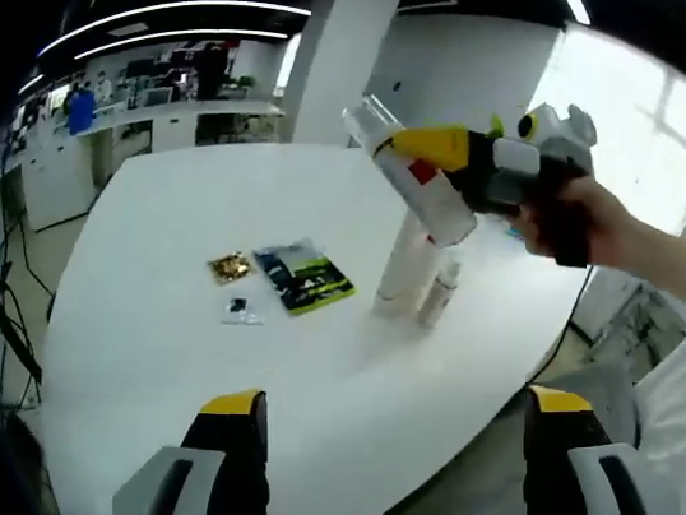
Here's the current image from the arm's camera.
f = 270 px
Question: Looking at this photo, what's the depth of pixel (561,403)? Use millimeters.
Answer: Approx. 67 mm

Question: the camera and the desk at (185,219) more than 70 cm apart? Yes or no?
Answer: No

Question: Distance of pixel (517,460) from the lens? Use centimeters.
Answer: Approx. 20 cm

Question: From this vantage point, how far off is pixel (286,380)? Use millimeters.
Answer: Approx. 273 mm

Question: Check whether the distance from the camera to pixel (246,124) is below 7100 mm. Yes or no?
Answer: Yes

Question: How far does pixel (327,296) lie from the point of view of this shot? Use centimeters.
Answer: Approx. 39 cm

